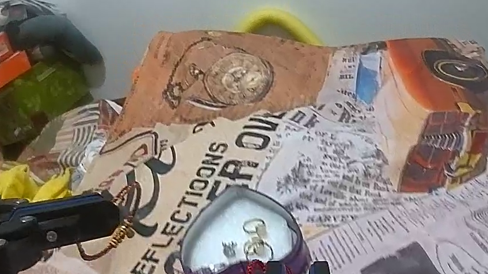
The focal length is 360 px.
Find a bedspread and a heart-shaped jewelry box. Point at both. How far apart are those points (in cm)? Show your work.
Bedspread: at (446, 266), depth ~ 25.3 cm
Heart-shaped jewelry box: at (239, 238), depth ~ 29.6 cm
Gap across the image ~ 16.5 cm
Depth gap = 29.6 - 25.3 = 4.3 cm
Distance = sqrt(gap across the image**2 + depth gap**2) = sqrt(16.5**2 + 4.3**2) = 17.1 cm
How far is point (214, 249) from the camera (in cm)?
29.0
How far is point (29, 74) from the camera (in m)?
1.235
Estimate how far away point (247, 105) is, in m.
0.576
